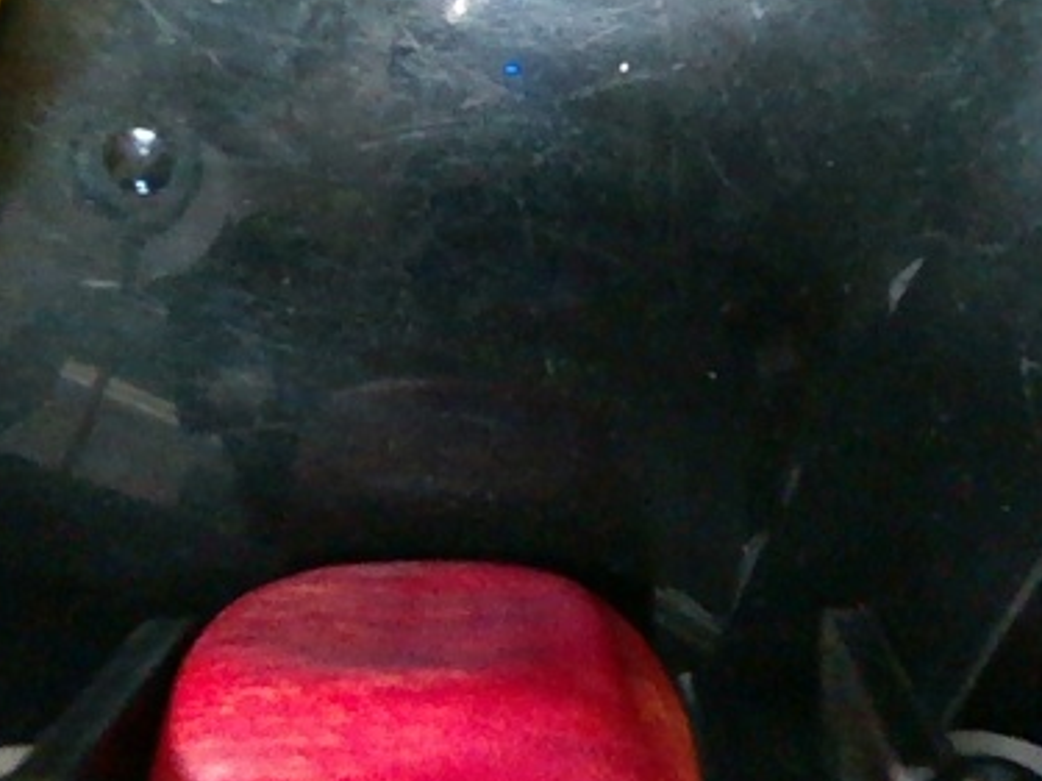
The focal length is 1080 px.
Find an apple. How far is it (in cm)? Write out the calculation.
Pixel: (420, 724)
Opposite edges: (165, 725), (687, 725)
Span in pixels = 687 - 165 = 522 px
Actual span ≈ 6.6 cm
Distance from the camera = focal length × actual span / span in pixels = 1080 × 6.6 / 522 = 13.7 cm
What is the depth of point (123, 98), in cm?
14.6
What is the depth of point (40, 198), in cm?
14.9
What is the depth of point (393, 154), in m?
0.150
